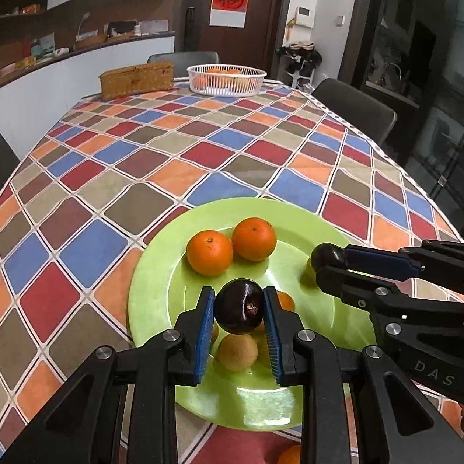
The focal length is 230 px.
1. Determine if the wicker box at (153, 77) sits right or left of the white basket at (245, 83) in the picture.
Left.
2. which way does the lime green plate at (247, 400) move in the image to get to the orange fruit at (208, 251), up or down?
Up.
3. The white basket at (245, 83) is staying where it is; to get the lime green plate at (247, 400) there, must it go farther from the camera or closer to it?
Farther.
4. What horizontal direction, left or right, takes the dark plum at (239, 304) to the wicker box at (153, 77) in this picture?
Left.
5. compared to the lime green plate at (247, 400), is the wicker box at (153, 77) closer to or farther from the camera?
Farther.
